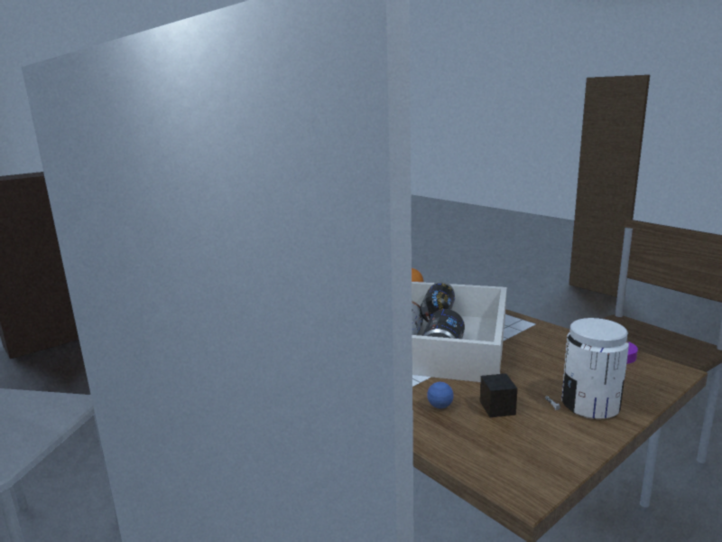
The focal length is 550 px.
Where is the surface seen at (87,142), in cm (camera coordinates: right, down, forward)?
(-44.7, -21.1, 90.3)

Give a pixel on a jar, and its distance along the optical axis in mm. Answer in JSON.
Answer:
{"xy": [437, 299], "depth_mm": 1123}

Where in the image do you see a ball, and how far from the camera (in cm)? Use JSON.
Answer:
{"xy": [439, 395], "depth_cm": 88.4}

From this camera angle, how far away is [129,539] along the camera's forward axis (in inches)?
56.83

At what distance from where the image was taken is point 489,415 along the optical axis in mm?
875

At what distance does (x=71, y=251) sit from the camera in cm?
118.7

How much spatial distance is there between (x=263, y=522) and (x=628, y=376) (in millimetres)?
679

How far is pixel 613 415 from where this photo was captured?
85.6 cm

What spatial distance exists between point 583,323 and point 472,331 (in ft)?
1.08

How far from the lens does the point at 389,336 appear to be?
16.17 inches

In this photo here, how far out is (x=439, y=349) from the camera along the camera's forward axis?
0.98 metres

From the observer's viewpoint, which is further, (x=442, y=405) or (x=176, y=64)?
(x=442, y=405)

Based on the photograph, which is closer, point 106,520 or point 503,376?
point 503,376

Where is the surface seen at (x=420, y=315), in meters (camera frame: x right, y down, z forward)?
(0.122, 0.092, 1.142)

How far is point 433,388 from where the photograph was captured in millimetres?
893

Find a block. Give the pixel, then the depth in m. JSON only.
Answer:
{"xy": [498, 395], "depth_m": 0.864}

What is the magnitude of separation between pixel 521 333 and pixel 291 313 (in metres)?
0.77

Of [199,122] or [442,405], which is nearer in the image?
[199,122]

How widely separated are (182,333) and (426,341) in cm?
42.8

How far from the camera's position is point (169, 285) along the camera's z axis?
0.76m
